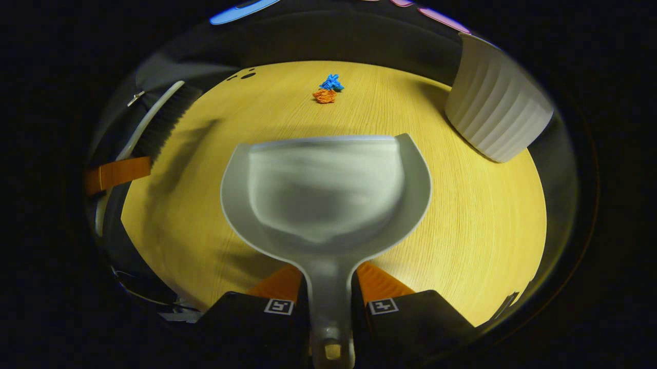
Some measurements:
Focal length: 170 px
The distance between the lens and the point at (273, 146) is 18 cm.
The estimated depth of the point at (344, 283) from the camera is 10 cm.
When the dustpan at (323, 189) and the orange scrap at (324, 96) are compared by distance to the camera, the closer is the dustpan.
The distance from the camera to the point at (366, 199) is 16 cm.
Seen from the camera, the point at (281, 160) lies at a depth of 18 cm.
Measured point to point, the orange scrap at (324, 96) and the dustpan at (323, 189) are 19 cm apart.
